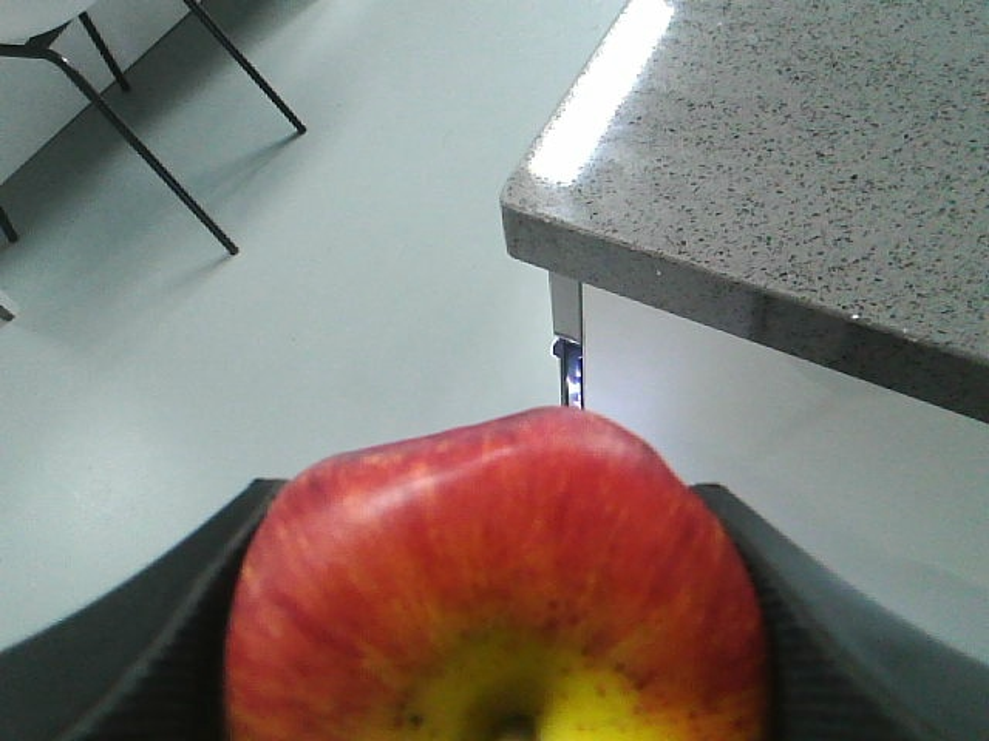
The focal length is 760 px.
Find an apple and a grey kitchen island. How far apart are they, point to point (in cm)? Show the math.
Apple: pixel (513, 578), depth: about 8.3 cm
Grey kitchen island: pixel (750, 199), depth: about 34.5 cm
Offset across the image: about 14.5 cm
Depth offset = 34.5 - 8.3 = 26.2 cm
Total distance = sqrt(offset across the image^2 + depth offset^2) = sqrt(14.5^2 + 26.2^2) = 29.9 cm
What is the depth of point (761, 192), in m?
0.346
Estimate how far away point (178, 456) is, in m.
1.298
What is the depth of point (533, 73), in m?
1.725
